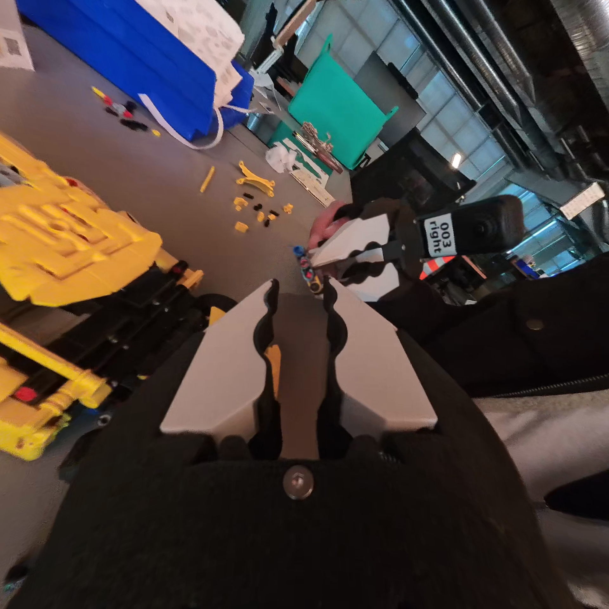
What's the z-distance of the green bin at x=336, y=115 from the camera?
1) 215.1 cm 2) 59.7 cm 3) 31.5 cm 4) 113.3 cm
4
Looking at this photo, what's the depth of the part-built yellow brick car at x=66, y=230?
1) 24.1 cm 2) 5.2 cm 3) 52.0 cm 4) 11.2 cm
4
Please determine how far apart the blue bin at x=148, y=66 and the green bin at x=336, y=115 are.
1) 61.3 cm 2) 101.6 cm 3) 37.0 cm 4) 22.3 cm
2
Find the real distance, not the image one, between the point at x=540, y=97 and the part-built yellow brick car at x=66, y=230.
1) 74.3 cm 2) 151.0 cm 3) 307.0 cm 4) 624.2 cm
4
